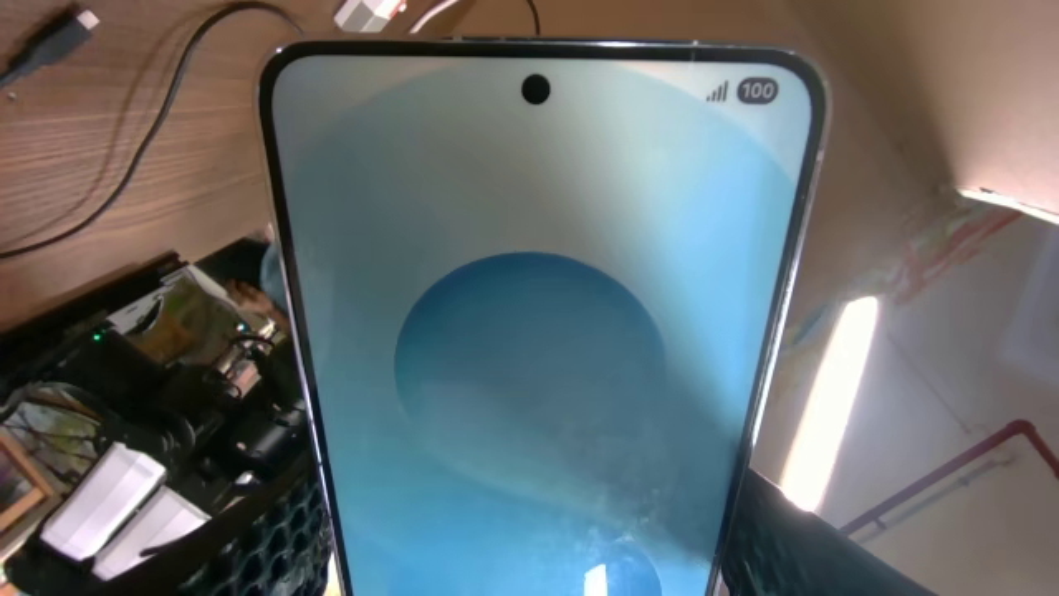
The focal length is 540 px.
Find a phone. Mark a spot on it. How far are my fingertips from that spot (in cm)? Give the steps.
Where the fingertips would meet: pixel (525, 489), depth ≈ 9.5 cm
Phone: pixel (541, 192), depth ≈ 7.2 cm
Forward = object depth - fingertip depth = 7.2 - 9.5 = -2.3 cm
Right of the fingertips ≈ 0.2 cm
Down from the fingertips ≈ -4.8 cm
Distance = √(forward² + right² + down²) = √((-2.3)² + 0.2² + (-4.8)²) = 5.3 cm
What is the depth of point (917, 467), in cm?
219.7
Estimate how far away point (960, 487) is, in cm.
215.1
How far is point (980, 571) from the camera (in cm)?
211.3
